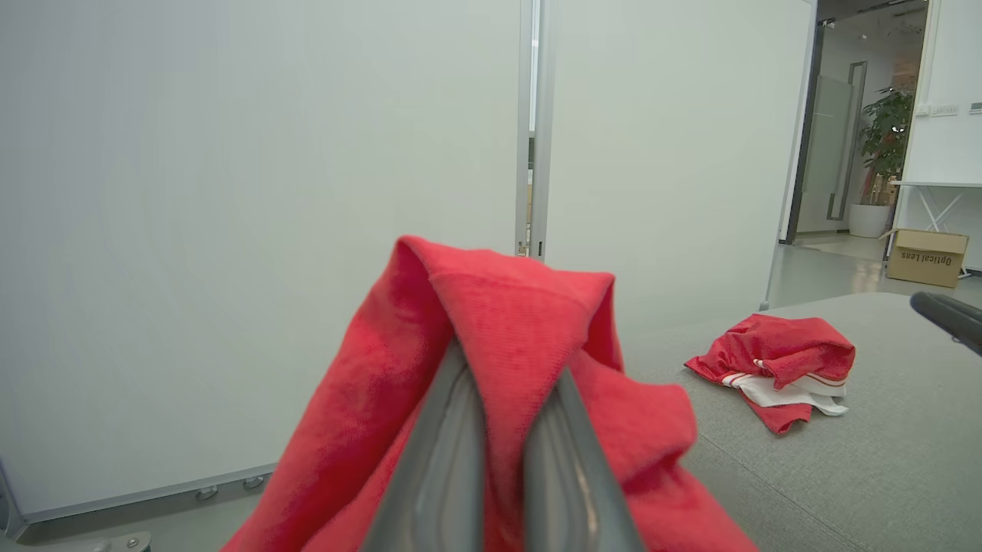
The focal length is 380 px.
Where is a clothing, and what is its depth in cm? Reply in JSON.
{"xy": [782, 359], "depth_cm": 46.3}
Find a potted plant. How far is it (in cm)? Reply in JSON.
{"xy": [884, 135], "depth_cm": 379.7}
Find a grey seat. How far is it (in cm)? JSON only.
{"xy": [864, 481], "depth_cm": 36.2}
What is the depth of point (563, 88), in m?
0.842
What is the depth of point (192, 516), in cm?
69.0
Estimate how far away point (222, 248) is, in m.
0.637
